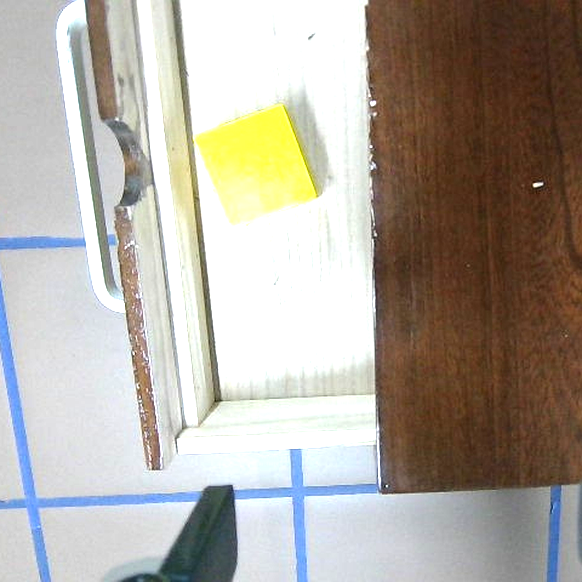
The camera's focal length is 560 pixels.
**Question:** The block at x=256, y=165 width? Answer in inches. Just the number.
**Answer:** 2.0

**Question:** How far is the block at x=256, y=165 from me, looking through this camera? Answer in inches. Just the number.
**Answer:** 11.3

